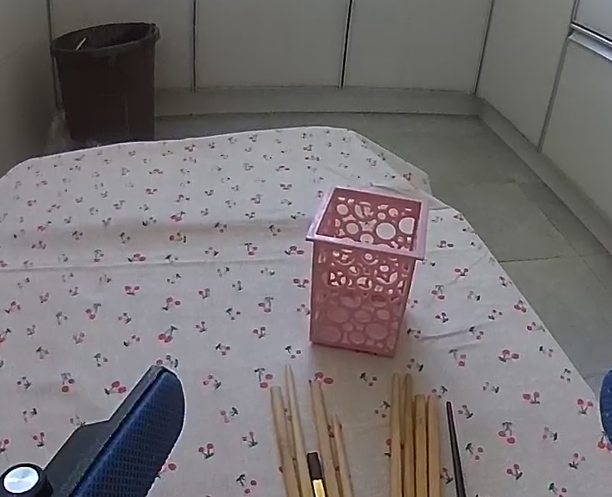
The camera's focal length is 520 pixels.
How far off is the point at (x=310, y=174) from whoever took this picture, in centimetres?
59 centimetres.
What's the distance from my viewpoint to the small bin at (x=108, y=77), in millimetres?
973 millimetres.
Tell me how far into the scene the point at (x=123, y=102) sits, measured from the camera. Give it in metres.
1.03 metres.
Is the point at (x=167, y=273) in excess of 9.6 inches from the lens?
Yes.
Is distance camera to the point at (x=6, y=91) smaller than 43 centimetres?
No.
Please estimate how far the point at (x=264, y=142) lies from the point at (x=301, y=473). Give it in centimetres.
46 centimetres.
